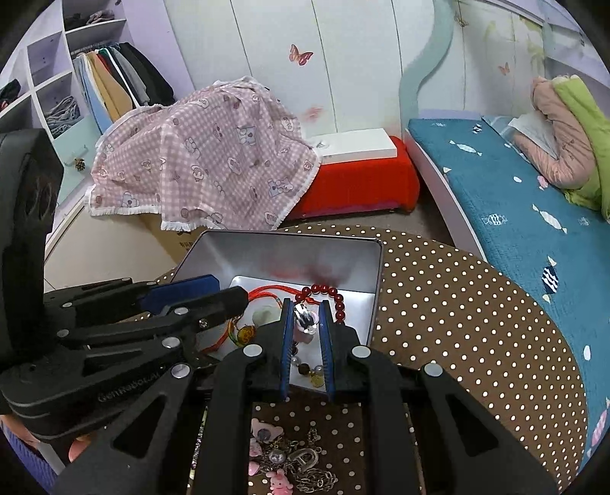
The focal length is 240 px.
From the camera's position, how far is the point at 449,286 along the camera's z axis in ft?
0.569

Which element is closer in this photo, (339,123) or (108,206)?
(108,206)

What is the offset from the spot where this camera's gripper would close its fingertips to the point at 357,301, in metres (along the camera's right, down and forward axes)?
(0.042, 0.007, 0.056)

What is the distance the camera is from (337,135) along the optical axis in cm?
120.3

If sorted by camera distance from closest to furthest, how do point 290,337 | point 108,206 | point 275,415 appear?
point 290,337 → point 275,415 → point 108,206

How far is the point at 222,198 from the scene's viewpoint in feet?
2.353

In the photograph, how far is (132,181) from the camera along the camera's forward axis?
26.37 inches

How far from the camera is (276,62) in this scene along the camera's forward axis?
0.941m

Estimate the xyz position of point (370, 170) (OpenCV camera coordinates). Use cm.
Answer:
(30.6, -36.0, 102.9)

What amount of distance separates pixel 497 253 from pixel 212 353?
658 mm

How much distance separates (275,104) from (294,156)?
0.267 metres

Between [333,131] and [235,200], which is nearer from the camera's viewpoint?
[235,200]

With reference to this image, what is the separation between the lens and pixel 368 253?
0.148m

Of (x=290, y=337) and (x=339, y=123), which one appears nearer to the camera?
(x=290, y=337)

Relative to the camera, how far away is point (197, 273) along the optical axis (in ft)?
0.591

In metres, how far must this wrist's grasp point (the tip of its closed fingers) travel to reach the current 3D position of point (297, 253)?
0.053

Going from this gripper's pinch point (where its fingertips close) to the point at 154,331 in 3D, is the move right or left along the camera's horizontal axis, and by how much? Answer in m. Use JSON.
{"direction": "left", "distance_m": 0.060}

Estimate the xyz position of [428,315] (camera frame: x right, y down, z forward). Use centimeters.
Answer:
(9.8, 5.4, 16.3)

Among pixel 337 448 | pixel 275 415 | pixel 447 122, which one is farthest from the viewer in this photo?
pixel 447 122

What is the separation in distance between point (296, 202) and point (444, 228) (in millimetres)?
792

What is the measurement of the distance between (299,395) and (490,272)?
196mm

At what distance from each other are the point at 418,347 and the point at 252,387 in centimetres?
13.4

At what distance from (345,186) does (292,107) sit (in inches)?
21.70

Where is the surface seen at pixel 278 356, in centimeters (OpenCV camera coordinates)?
(-1.0, 3.9, 7.9)

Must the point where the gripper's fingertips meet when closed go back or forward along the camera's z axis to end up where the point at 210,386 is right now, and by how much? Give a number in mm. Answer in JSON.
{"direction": "back", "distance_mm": 66}

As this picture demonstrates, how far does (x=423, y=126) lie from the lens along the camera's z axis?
39.17 inches

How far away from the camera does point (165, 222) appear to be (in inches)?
24.87
